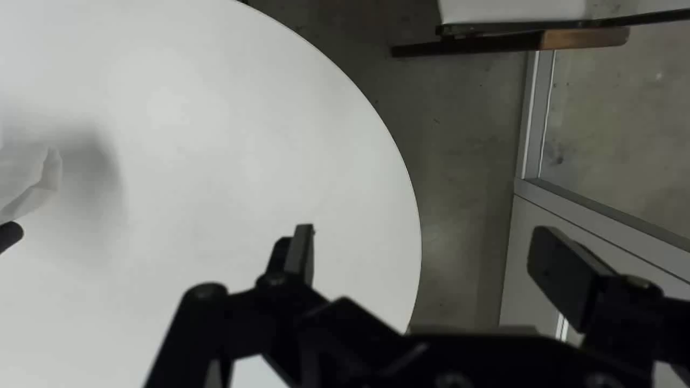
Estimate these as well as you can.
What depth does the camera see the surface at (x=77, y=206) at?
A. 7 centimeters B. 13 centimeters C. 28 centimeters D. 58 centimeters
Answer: D
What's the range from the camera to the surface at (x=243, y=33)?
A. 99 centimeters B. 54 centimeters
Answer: B
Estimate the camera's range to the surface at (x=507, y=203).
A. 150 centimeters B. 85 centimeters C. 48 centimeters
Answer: A
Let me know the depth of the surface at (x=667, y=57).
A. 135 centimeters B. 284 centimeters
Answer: A
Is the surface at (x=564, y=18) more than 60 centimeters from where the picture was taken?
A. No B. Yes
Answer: B
